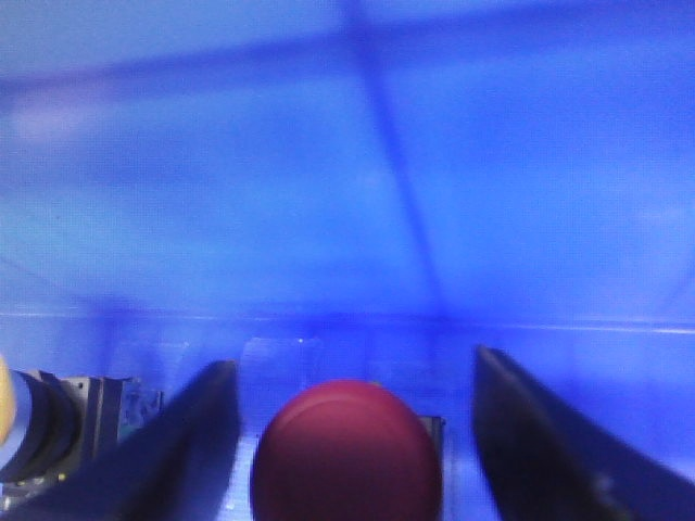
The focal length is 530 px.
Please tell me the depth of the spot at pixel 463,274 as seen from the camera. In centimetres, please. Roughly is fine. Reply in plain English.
From where the picture was taken, the spot at pixel 463,274 is about 15 cm away.
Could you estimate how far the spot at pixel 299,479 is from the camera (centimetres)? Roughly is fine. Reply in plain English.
Measured from the camera, the spot at pixel 299,479 is 10 cm away.
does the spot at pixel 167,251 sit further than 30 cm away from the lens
no
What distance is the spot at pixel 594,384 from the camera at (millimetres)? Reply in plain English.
The z-distance from the camera to the spot at pixel 594,384 is 166 mm.
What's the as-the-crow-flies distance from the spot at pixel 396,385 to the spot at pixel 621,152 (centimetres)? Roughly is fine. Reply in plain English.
The real-world distance between the spot at pixel 396,385 and the spot at pixel 621,152 is approximately 11 cm.
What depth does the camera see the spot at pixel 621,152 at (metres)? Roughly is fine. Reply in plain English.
The distance between the lens and the spot at pixel 621,152 is 0.09 m.
